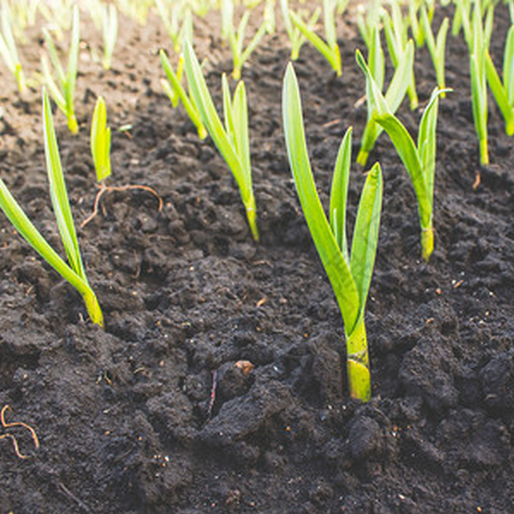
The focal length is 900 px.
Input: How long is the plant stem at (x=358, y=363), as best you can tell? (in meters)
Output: 0.034
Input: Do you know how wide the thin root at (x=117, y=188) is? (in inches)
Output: 0.1
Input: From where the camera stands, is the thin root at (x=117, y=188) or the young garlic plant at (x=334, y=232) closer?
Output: young garlic plant
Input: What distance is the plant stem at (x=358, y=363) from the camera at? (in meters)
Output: 0.382
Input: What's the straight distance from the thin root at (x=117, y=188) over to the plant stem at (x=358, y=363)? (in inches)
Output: 8.5
